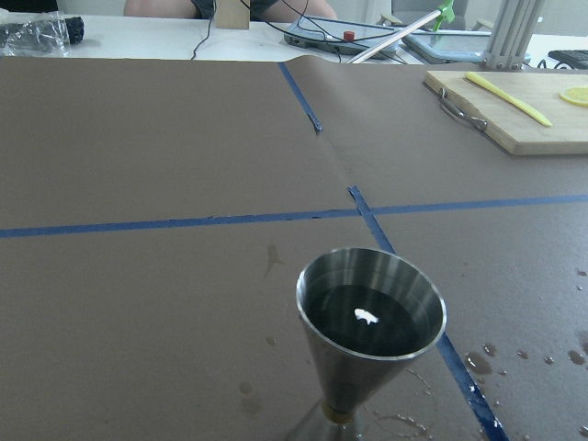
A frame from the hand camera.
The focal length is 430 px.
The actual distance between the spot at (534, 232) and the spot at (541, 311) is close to 99 mm.
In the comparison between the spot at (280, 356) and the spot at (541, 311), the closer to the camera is the spot at (280, 356).
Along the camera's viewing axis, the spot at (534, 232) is 374 mm out.
